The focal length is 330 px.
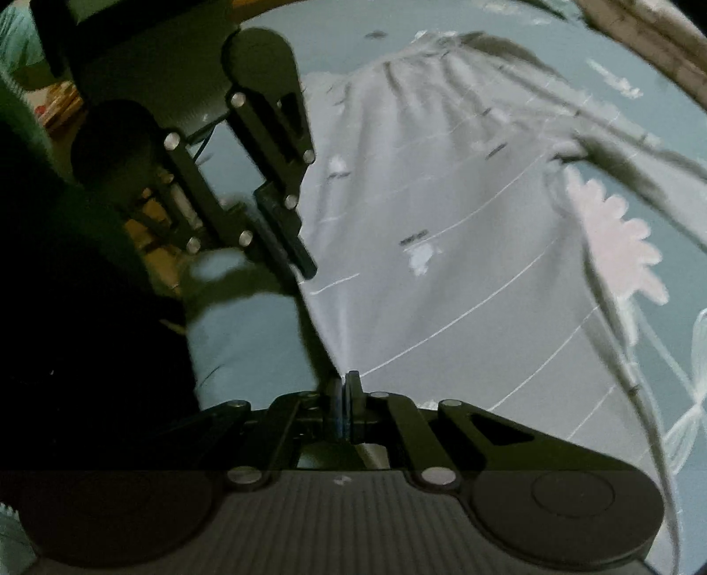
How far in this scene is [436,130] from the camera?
0.25m

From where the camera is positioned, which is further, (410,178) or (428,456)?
(410,178)

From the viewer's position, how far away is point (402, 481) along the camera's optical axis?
54 millimetres

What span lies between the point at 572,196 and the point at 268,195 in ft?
0.71

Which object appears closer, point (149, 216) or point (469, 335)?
point (149, 216)

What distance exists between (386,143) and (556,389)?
0.721 ft

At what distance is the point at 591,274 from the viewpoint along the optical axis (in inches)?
6.48

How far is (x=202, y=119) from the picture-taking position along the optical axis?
129 mm

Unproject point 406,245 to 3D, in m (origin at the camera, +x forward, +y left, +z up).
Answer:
(0.200, -0.041, 0.037)

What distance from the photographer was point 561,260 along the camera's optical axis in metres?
0.17

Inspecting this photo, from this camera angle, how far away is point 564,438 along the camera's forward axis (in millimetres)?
132

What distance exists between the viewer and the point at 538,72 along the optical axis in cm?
27.9

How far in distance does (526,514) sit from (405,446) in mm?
34

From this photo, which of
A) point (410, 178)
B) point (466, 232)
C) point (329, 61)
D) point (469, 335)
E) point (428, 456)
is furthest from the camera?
point (329, 61)

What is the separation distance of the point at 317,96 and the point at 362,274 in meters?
0.24

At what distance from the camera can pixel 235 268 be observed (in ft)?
0.71

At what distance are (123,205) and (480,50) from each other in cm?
44.4

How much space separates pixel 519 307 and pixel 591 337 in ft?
0.17

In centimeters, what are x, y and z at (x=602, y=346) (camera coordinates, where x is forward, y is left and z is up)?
(14.6, -15.1, -2.4)

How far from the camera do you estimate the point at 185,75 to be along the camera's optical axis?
115 mm

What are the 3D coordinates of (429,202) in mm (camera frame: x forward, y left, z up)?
(211, -60, 69)

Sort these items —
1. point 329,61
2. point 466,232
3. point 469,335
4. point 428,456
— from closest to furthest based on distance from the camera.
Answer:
point 428,456
point 469,335
point 466,232
point 329,61

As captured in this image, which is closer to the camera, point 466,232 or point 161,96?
point 161,96
